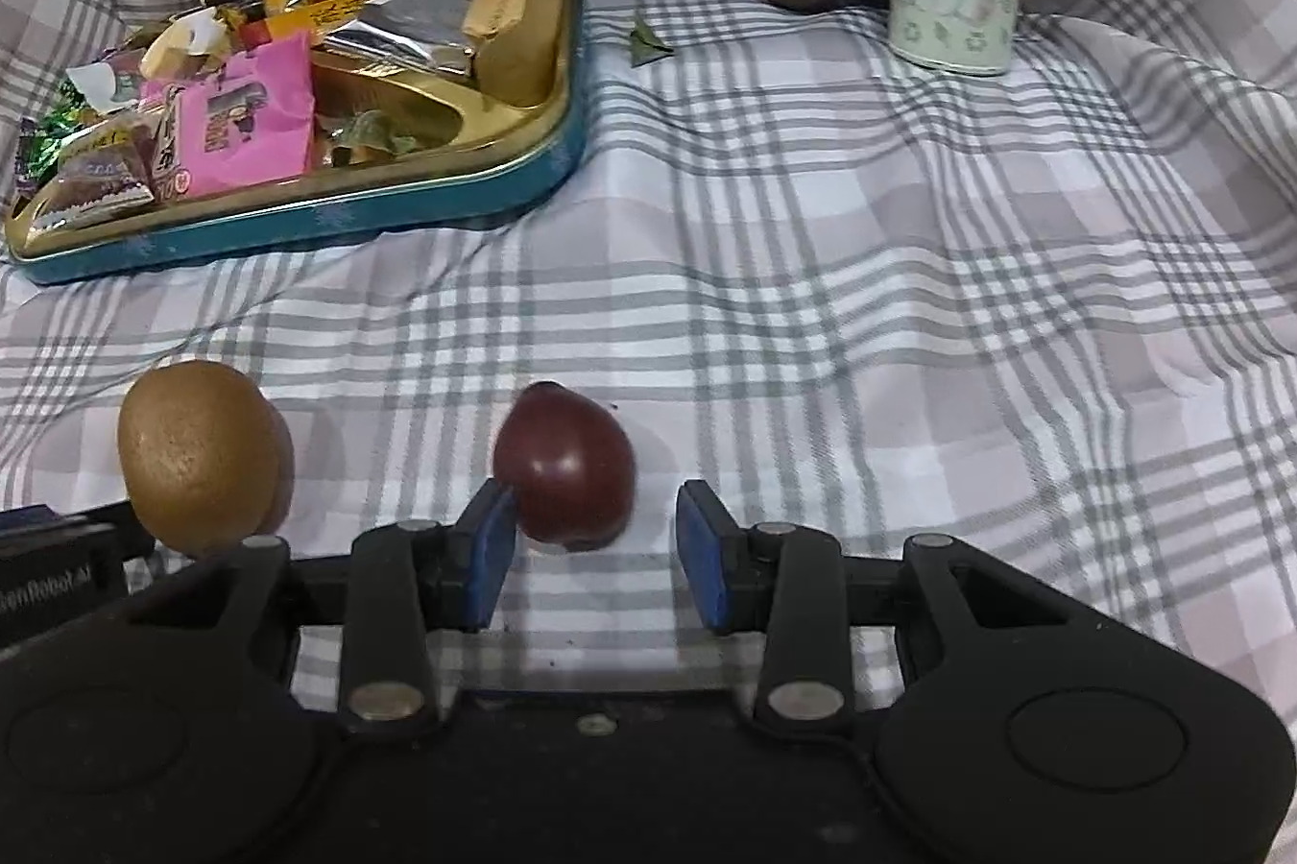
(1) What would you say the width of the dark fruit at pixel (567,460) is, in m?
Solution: 0.036
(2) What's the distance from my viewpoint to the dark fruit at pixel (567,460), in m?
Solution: 0.173
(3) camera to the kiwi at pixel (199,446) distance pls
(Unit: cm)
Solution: 17.4
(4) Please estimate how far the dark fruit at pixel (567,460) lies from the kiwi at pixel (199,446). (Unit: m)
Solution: 0.103
